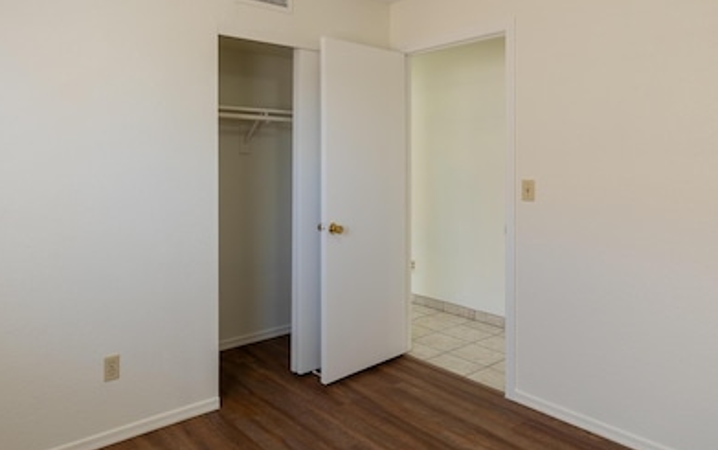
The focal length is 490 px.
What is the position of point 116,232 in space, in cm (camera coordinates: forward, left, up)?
(219, 117, -4)

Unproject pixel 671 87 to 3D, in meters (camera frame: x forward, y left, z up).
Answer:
(2.36, -1.35, 0.62)

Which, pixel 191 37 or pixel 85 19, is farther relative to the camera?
pixel 191 37

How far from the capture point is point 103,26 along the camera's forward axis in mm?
2063

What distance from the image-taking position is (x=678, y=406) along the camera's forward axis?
2473 mm

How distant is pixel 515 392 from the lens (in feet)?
9.85

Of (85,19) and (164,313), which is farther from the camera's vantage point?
(164,313)

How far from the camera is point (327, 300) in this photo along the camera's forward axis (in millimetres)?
2986

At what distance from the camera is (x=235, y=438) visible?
2.40 m

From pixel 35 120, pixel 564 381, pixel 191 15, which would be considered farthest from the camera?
pixel 564 381

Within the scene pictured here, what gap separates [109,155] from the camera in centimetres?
214

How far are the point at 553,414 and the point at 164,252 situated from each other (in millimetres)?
2218

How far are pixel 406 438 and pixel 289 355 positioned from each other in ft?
3.98

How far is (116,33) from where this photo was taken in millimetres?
2107

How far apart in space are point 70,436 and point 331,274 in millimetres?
1581

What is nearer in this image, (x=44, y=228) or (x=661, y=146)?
(x=44, y=228)

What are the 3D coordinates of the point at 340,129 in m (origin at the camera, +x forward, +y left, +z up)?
(2.93, 0.13, 0.58)

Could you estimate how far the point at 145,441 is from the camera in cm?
231

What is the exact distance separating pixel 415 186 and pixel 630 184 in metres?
2.43

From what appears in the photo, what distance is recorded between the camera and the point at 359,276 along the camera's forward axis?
10.4 ft

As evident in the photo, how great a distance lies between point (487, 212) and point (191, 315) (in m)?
2.70

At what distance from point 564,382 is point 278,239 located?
6.89ft

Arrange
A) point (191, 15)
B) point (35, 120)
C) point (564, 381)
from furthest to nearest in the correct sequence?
point (564, 381)
point (191, 15)
point (35, 120)
